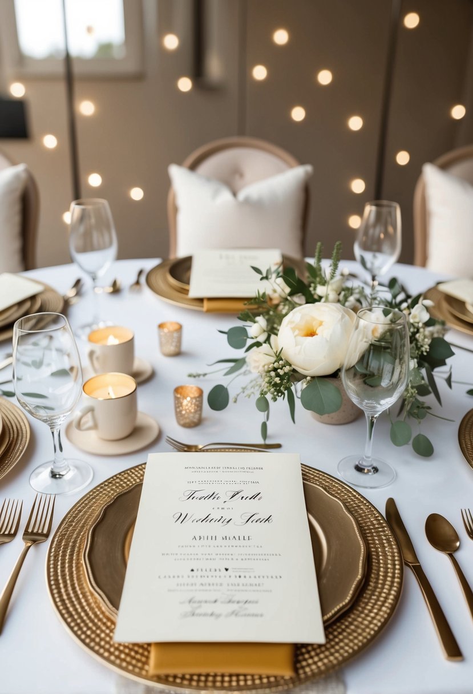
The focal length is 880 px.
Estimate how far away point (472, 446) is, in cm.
111.9
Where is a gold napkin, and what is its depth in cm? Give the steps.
Location: (222, 659)
Opposite edges: (150, 658), (293, 659)
Size in pixels = √((293 − 150)² + (659 − 658)²) = 143 px
Real size ≈ 13.0 cm
Distance = focal length × real size / size in pixels = 880 × 13.0 / 143 = 80.0 cm
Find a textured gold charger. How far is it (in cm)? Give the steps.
Location: (138, 656)
Opposite edges: (49, 590), (396, 601)
Size in pixels = √((396 − 49)² + (601 − 590)²) = 347 px
Real size ≈ 33.9 cm
Distance = focal length × real size / size in pixels = 880 × 33.9 / 347 = 86.0 cm
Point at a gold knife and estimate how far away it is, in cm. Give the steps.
Location: (423, 583)
Opposite edges: (387, 501), (456, 659)
Size in pixels = √((456 − 387)² + (659 − 501)²) = 172 px
Real size ≈ 17.7 cm
Distance = focal length × real size / size in pixels = 880 × 17.7 / 172 = 90.6 cm
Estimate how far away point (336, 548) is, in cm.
91.7
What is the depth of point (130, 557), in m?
0.894
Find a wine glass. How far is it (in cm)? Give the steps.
Location: (49, 392)
Opposite edges: (39, 313), (63, 493)
Size in pixels = √((63 − 39)² + (493 − 313)²) = 182 px
Real size ≈ 21.1 cm
Distance = focal length × real size / size in pixels = 880 × 21.1 / 182 = 102.0 cm
